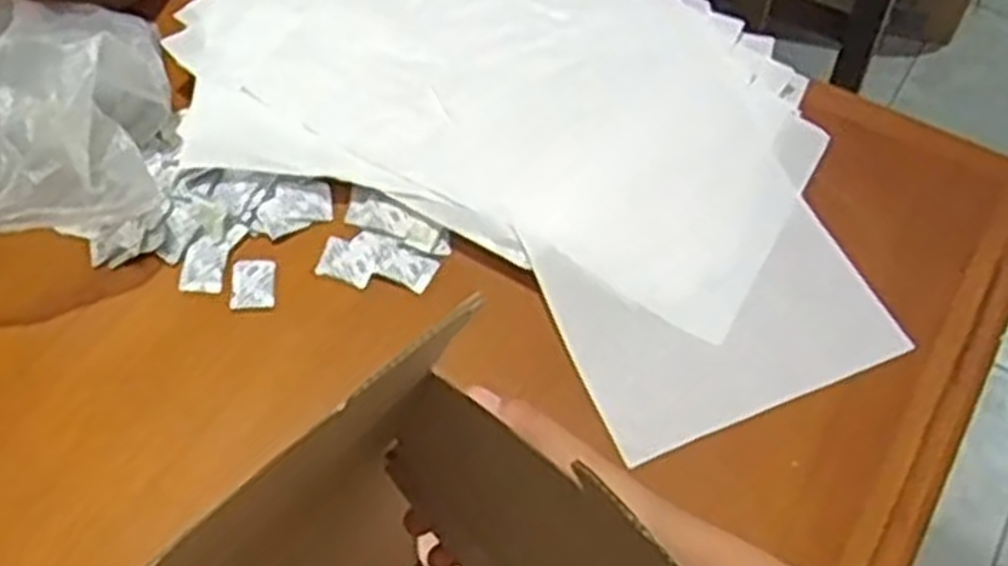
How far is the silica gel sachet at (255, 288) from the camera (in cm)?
73.0
